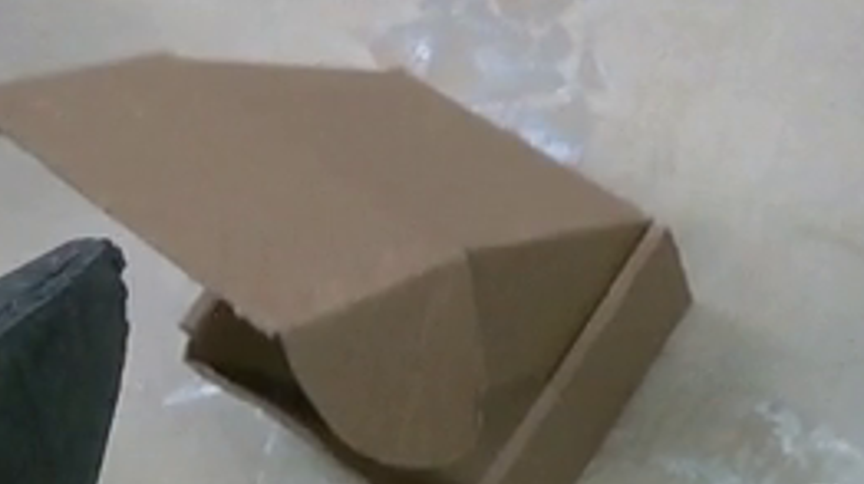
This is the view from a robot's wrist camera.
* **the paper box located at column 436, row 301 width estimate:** 109mm
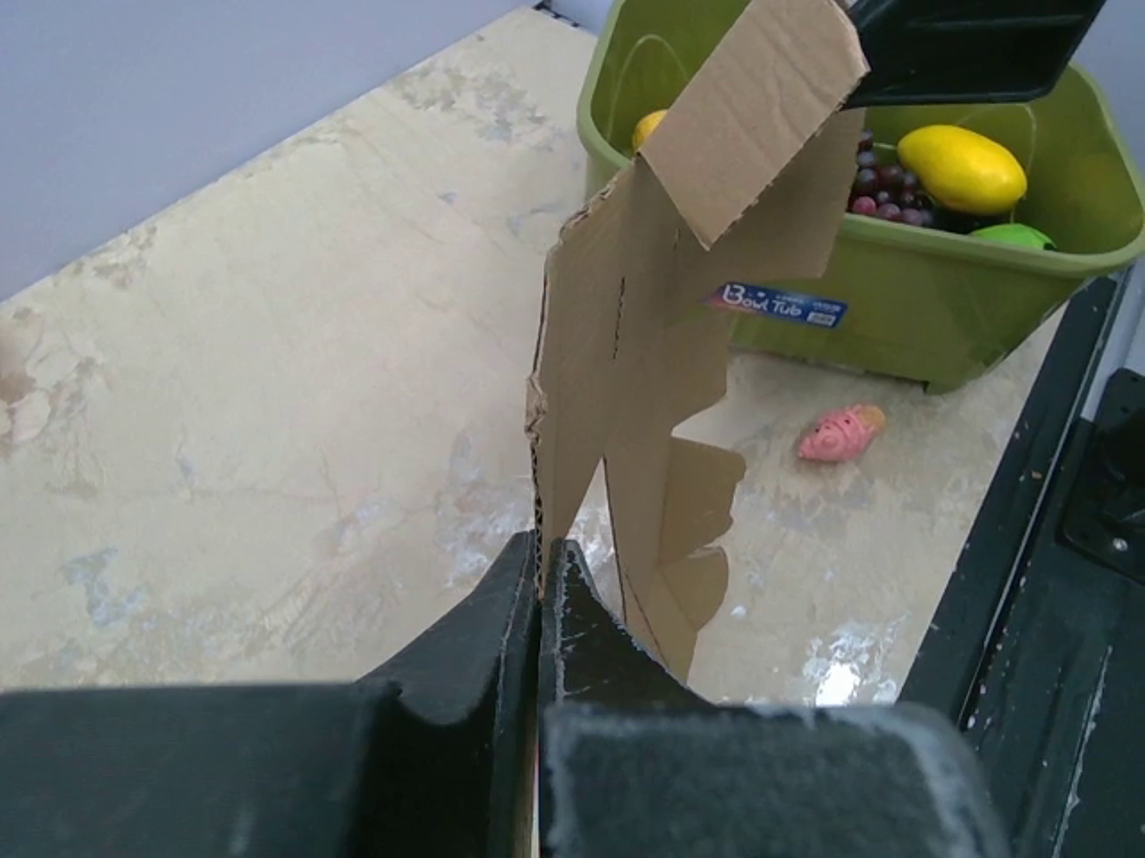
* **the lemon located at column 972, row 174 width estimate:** 63mm
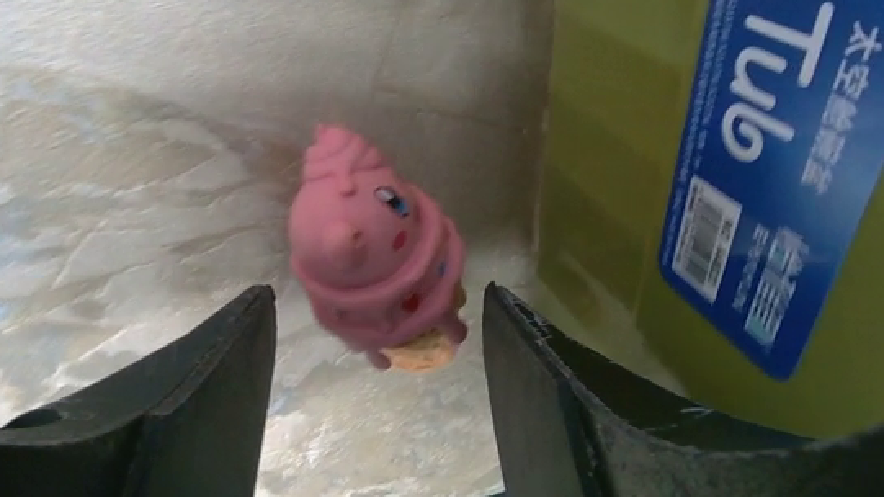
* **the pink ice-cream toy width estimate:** 34mm
